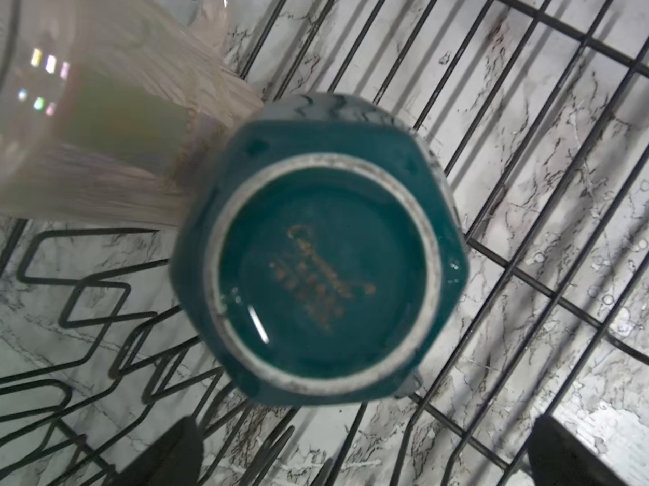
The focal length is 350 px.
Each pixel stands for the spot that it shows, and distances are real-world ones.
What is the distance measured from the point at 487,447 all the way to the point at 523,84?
0.617ft

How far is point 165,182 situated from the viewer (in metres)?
0.131

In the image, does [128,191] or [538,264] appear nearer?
[128,191]

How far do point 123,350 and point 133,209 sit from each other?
0.150 metres

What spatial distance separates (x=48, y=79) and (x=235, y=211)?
62 millimetres

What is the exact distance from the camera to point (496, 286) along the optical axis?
181 mm

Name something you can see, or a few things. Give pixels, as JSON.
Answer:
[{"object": "dark teal mug", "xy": [322, 265]}]

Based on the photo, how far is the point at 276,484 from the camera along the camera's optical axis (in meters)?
0.218

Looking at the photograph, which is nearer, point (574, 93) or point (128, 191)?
point (128, 191)

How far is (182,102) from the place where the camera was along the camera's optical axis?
125 mm

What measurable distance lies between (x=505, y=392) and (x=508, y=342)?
0.026 meters

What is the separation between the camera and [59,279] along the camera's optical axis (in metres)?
0.255

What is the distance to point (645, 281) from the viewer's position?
16.6 centimetres

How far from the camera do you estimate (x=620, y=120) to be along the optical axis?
0.166 m

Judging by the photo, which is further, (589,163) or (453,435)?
(453,435)

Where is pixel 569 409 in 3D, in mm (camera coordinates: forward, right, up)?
(176, 132, -84)

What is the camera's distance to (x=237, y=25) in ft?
0.705

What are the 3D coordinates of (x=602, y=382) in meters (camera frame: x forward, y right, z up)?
(0.172, 0.147, -0.069)
